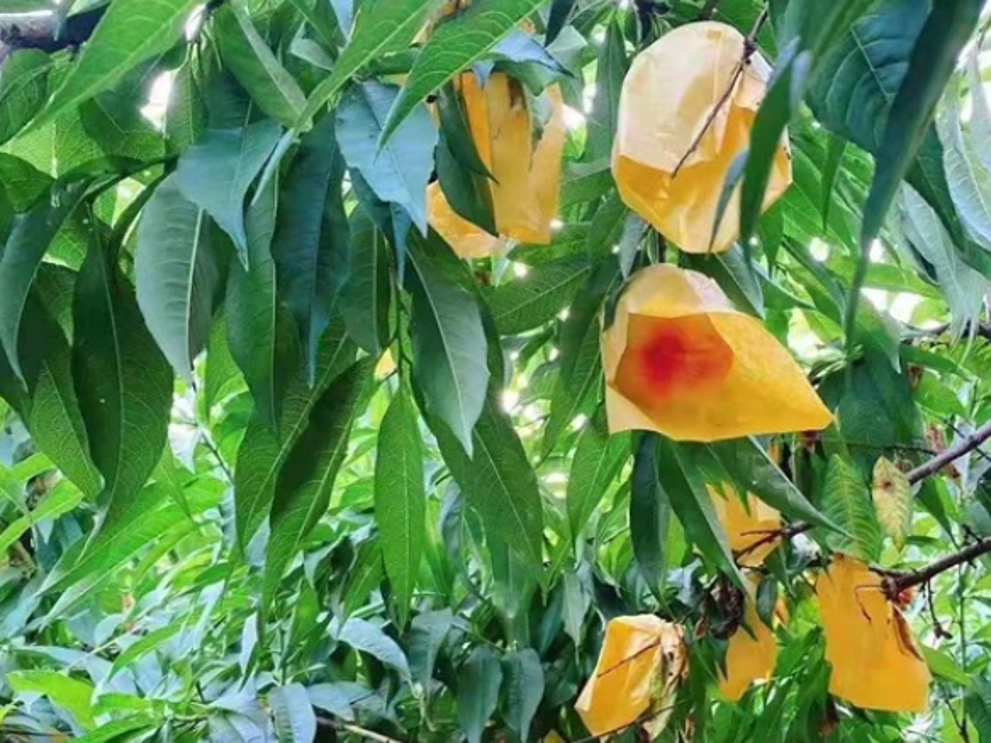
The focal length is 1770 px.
> Can you tell if the yellow paper fruit bag located at (691, 133) is more than 60 centimetres away from the camera? Yes or no?
Yes.
> What distance is the surface at (426, 287) from the camera at? [centimetres] Roughly is fine.
119 centimetres.
> Distance from the surface at (859, 85) to the yellow paper fruit bag located at (691, 133)? [centimetres] Roughly is fine.
16 centimetres.
> Which has the lower depth value, the surface at (160, 219) or the surface at (859, 85)?
The surface at (859, 85).
